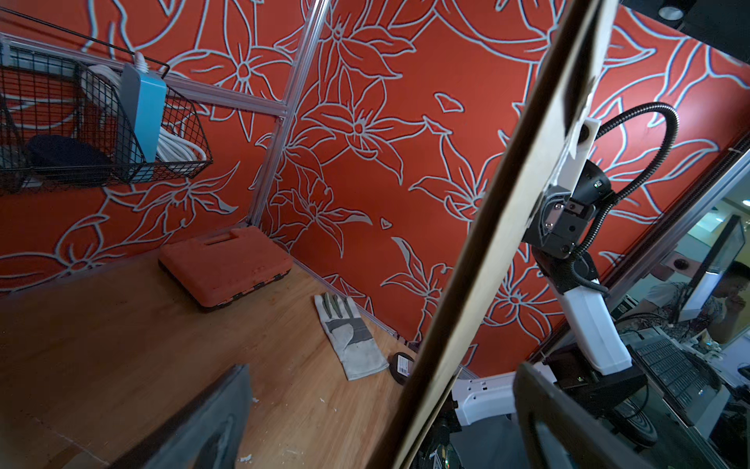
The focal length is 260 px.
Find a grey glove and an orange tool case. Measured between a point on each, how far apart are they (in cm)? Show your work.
Grey glove: pixel (345, 328), depth ≈ 74.2 cm
Orange tool case: pixel (222, 266), depth ≈ 64.8 cm
Gap in the image plane ≈ 33.9 cm
Depth gap = 74.2 − 64.8 = 9.4 cm
Straight-line distance = √(gap in the image plane² + depth gap²) = √(33.9² + 9.4²) = 35.2 cm
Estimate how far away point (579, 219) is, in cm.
31.7
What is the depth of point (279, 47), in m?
0.70
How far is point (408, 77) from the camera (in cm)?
71.3
